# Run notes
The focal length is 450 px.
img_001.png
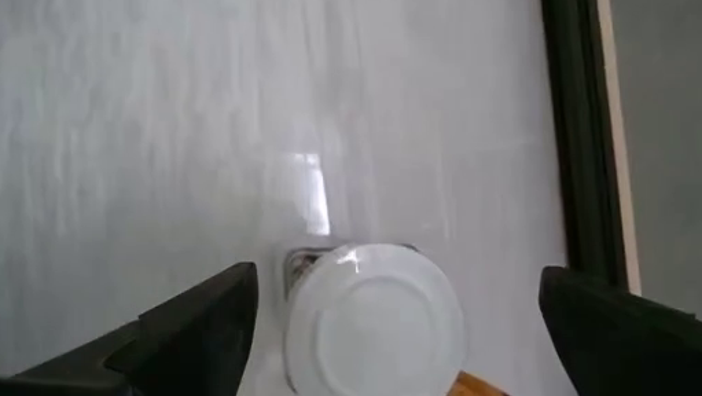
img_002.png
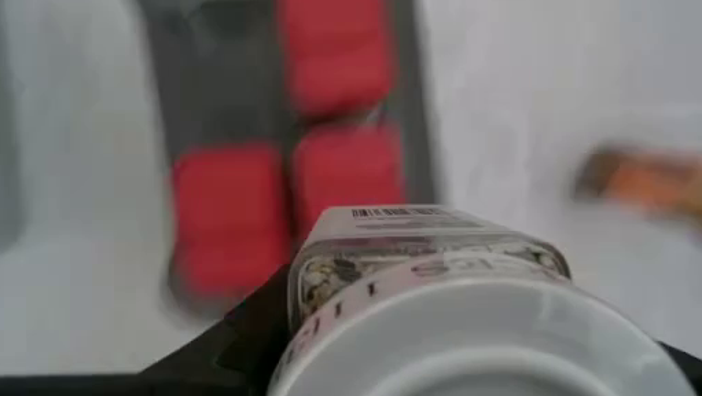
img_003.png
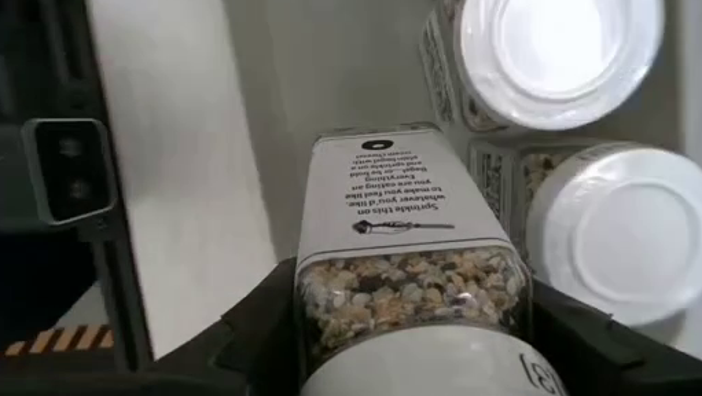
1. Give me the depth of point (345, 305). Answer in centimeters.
7.5 centimeters
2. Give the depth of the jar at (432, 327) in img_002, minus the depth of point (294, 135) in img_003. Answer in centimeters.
-16.9 centimeters
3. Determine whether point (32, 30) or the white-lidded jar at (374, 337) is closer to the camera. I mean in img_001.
the white-lidded jar at (374, 337)
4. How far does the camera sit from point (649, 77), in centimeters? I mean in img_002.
32.0 centimeters
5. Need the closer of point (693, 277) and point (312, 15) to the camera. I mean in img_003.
point (693, 277)
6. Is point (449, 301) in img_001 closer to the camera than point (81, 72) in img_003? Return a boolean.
true
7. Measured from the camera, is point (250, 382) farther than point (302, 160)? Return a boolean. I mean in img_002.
false
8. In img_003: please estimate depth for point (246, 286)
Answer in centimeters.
24.3 centimeters
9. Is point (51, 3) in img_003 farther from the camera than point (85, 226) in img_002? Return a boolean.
false
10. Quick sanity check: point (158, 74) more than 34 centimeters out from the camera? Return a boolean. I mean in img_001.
false
